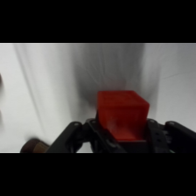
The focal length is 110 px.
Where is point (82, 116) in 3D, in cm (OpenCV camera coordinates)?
(-2.6, 3.2, 18.2)

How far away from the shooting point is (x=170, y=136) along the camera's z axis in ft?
0.362

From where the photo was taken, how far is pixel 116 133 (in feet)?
0.431

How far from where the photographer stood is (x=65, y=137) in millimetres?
93

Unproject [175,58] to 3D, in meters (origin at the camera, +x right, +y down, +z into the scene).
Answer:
(0.108, -0.054, 0.147)

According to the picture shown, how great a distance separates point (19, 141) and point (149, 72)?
0.855 ft

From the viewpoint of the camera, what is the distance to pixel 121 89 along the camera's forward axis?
0.164 metres

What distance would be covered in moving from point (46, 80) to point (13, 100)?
0.226ft

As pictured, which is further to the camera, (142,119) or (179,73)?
(179,73)

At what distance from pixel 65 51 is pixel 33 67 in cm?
5.4

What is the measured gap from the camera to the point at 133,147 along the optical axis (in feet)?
0.280

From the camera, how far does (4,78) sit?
162mm

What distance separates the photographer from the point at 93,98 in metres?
0.170

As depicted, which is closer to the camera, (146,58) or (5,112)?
(146,58)

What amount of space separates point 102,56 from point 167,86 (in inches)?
4.27

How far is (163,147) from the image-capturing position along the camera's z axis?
7.6 cm

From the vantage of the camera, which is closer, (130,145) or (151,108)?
(130,145)

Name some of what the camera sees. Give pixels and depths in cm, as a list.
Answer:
- cube (121, 115): 12.2 cm
